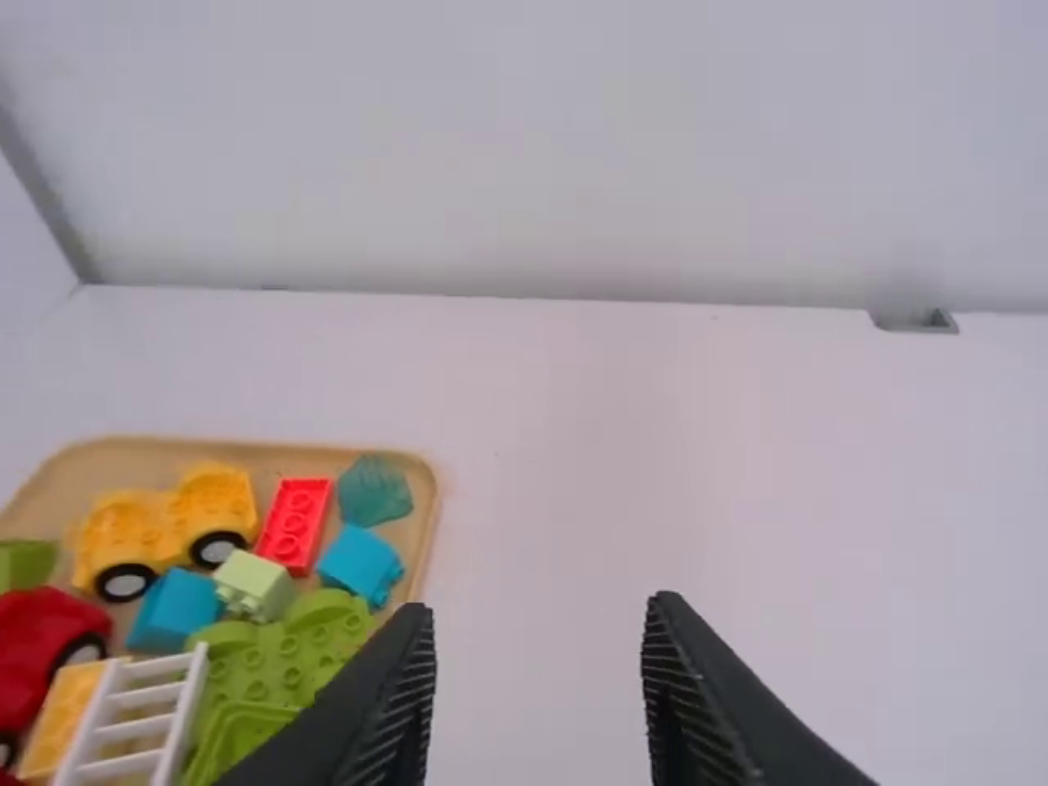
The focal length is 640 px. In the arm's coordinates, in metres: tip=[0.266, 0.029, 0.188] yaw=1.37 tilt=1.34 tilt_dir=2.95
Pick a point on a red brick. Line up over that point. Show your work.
Red brick: at (297, 524)
Where the gripper would land: below the image
Error right in the image ≈ -0.149 m
Error up in the image ≈ 0.189 m
Image right, in the arm's axes = (cos(yaw), sin(yaw)) = (cos(1.37), sin(1.37)) = (0.199, 0.980)
Image up, in the arm's axes = (-sin(yaw), cos(yaw)) = (-0.980, 0.199)
Move = error right × image right + error up × image up = -0.149 × (0.199, 0.980) + 0.189 × (-0.980, 0.199) = (-0.215, -0.108) m
New position = tip + move = (0.266, 0.029) + (-0.215, -0.108) = (0.051, -0.079) m
Length of the move = √((-0.215)² + (-0.108)²) = 0.241 m
Lined up before moving (within 0.02 m)? 0.241 ≥ 0.02, so no
